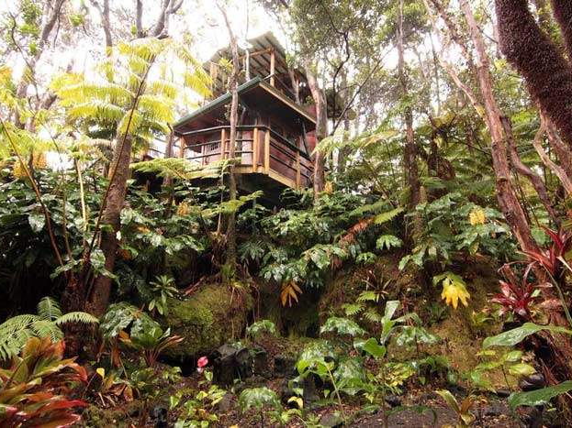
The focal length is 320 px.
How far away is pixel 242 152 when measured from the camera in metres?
7.72

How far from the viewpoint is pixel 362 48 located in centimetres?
945

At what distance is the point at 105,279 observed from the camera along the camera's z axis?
3630 mm

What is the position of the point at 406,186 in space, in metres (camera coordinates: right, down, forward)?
(2.05, -0.47, 5.52)

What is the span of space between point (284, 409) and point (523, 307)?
2377mm

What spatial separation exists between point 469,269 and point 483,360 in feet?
4.60

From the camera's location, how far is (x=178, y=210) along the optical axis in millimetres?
5378

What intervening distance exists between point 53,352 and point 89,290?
4.37 feet

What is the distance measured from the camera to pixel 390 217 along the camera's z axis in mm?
5063

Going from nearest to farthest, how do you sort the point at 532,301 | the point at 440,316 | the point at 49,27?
the point at 532,301
the point at 440,316
the point at 49,27

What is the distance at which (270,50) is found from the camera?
480 inches

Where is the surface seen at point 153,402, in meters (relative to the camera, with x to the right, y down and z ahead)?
(-1.27, 1.82, 3.10)

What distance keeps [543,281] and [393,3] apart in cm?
885

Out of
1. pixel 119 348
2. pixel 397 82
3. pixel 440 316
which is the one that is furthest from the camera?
pixel 397 82

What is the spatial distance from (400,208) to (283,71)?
396 inches

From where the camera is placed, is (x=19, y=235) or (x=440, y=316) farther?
(x=440, y=316)

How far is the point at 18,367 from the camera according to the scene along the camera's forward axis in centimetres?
196

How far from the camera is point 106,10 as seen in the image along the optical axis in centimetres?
916

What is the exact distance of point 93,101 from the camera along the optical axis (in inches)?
162

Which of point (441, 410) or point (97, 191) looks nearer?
point (441, 410)

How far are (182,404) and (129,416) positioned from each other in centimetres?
57

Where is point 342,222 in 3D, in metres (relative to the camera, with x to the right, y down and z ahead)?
(1.05, 0.16, 6.09)
